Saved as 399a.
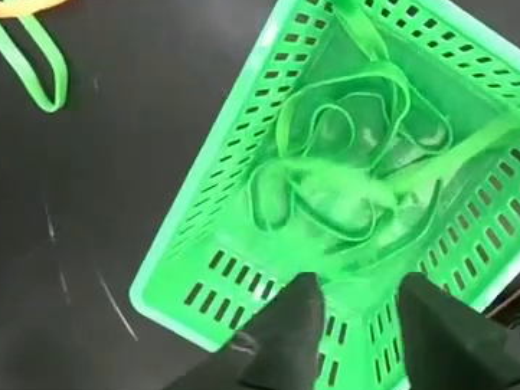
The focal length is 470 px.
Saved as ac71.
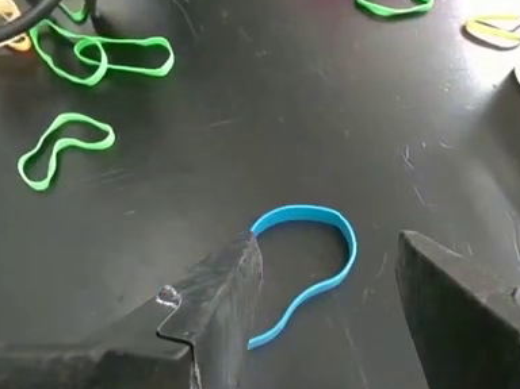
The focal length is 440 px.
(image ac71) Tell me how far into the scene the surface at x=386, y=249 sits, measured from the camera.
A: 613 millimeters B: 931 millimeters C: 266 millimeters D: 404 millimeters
C
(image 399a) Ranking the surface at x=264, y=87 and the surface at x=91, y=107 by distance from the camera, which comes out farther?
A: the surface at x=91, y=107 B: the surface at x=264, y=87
A
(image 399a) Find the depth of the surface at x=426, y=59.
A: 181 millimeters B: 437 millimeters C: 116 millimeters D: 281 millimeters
A
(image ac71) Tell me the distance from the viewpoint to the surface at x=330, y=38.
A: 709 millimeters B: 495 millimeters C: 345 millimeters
C
